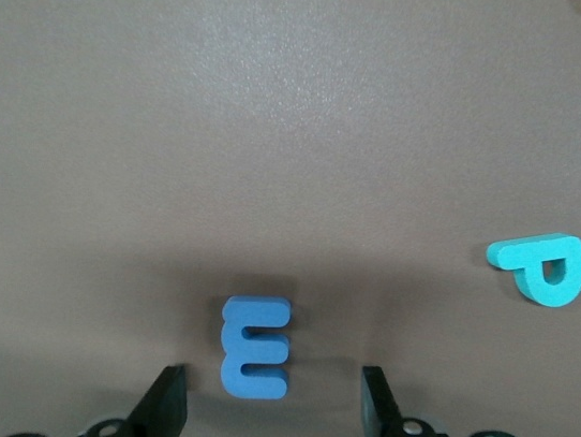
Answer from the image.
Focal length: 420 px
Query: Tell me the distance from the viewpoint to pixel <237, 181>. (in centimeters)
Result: 14.7 centimeters
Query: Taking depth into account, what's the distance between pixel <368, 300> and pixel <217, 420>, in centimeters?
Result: 7.2 centimeters
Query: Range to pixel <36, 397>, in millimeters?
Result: 153 millimeters
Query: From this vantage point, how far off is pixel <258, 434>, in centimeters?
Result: 15.4 centimeters
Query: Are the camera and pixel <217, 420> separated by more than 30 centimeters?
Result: no
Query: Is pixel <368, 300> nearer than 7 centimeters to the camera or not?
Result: no
